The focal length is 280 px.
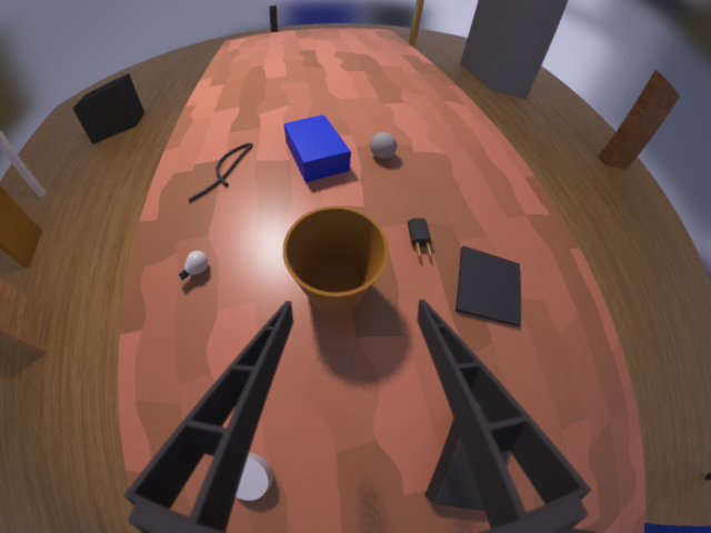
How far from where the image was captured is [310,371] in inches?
9.67

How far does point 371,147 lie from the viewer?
0.373 m

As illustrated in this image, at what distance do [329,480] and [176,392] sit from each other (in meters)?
0.172

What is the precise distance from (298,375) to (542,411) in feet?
0.884

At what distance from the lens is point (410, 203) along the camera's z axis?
353mm

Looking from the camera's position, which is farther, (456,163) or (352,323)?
(456,163)

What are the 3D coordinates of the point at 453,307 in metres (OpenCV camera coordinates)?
(0.107, 0.044, 0.287)

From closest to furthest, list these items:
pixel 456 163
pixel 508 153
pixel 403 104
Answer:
1. pixel 456 163
2. pixel 508 153
3. pixel 403 104

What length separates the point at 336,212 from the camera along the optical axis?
246mm

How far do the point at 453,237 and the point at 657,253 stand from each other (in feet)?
8.608

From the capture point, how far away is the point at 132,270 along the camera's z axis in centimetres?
27.7

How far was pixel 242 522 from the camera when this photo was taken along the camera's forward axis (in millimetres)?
164

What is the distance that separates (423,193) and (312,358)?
256 millimetres

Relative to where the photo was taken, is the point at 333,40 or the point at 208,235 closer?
the point at 208,235

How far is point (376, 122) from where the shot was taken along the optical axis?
44.3 cm

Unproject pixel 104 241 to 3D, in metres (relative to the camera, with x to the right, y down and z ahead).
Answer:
(-1.328, -0.132, 1.043)

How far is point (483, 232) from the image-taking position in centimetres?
34.0
